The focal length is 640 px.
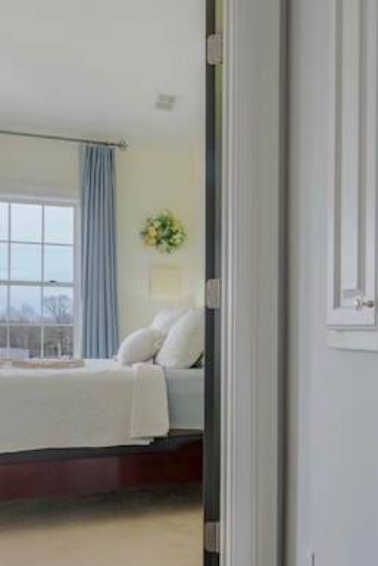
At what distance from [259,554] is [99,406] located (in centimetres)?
174

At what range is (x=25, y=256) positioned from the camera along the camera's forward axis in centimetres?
621

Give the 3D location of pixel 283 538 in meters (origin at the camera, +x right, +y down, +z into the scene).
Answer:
(0.28, 0.77, 1.84)

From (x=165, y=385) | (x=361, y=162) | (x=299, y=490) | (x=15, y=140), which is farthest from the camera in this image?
(x=15, y=140)

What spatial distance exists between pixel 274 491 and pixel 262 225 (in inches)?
31.0

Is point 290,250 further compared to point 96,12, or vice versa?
point 96,12

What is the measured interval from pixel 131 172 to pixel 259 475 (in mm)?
4859

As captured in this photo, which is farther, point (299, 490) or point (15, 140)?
point (15, 140)

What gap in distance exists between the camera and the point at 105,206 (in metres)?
6.22

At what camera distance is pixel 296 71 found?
6.17 ft

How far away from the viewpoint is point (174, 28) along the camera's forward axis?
4056 mm

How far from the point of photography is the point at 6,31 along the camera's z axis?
437 centimetres

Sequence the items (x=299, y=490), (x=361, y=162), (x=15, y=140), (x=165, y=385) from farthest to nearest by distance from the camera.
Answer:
(x=15, y=140)
(x=165, y=385)
(x=299, y=490)
(x=361, y=162)

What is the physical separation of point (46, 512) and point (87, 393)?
2.38 ft

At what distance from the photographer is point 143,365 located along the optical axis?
362 centimetres

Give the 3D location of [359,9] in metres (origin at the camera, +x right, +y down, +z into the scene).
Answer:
(0.38, -0.58, 1.42)

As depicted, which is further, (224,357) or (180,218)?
(180,218)

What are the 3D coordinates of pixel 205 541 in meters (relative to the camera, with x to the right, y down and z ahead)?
(0.05, 0.83, 2.00)

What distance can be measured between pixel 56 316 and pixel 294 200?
460 centimetres

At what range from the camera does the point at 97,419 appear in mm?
3397

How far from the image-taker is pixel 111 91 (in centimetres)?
529

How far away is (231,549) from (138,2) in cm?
302

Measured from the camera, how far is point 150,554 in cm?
281
